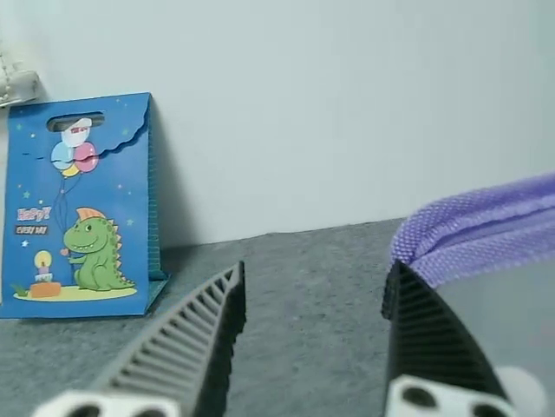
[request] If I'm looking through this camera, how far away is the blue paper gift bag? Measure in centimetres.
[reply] 46.4 cm.
